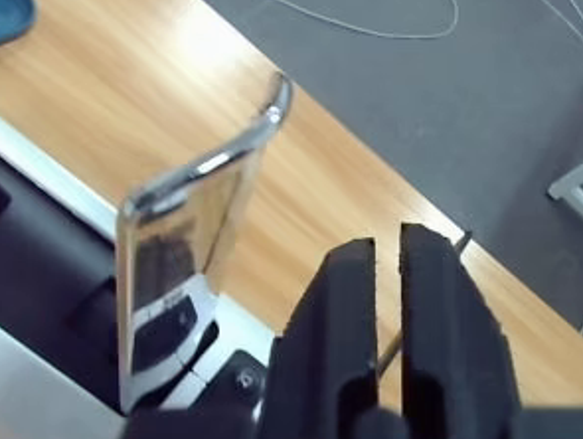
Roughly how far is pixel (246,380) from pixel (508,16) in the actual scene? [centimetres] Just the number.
230.2
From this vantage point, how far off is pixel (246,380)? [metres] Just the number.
0.234
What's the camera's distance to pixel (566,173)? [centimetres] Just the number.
192.6
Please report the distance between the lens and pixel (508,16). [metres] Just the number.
2.208
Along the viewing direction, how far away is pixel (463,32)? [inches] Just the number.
80.7
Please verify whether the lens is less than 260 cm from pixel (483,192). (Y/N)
Y
